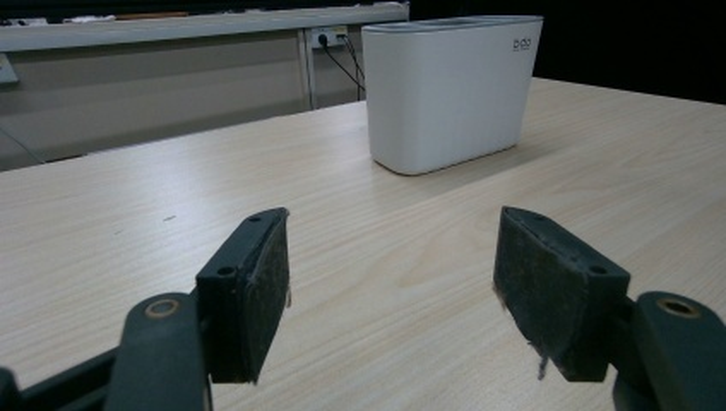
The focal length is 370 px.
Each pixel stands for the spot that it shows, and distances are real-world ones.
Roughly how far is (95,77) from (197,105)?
31.9 centimetres

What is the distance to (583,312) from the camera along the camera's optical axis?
70 millimetres

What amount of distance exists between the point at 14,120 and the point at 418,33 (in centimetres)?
141.9

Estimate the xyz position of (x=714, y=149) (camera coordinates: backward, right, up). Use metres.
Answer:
(-0.338, 0.322, 0.051)

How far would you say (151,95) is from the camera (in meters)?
1.294

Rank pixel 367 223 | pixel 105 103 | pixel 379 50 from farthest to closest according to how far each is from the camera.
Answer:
pixel 105 103, pixel 379 50, pixel 367 223

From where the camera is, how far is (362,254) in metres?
0.218

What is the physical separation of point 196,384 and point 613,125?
18.71 inches

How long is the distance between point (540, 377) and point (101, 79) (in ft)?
4.854

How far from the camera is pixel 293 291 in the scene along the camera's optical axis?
19.2 centimetres

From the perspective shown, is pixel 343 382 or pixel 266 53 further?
pixel 266 53

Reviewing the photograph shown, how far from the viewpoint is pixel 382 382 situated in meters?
0.145

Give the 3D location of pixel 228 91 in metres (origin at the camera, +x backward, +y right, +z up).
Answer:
(-1.434, -0.521, 0.441)

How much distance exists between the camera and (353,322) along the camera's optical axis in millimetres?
173

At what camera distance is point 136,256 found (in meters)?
0.225

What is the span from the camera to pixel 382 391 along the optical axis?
14.2 centimetres

